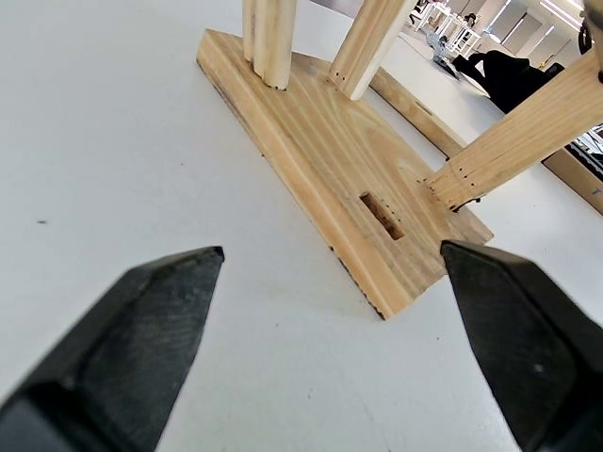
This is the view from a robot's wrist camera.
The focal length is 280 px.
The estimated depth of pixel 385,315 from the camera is 6.1 in.
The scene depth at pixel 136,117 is 6.4 in.
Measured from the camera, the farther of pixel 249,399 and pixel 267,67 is pixel 267,67.
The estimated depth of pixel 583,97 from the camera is 6.4 in.
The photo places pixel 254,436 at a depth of 3.8 in.
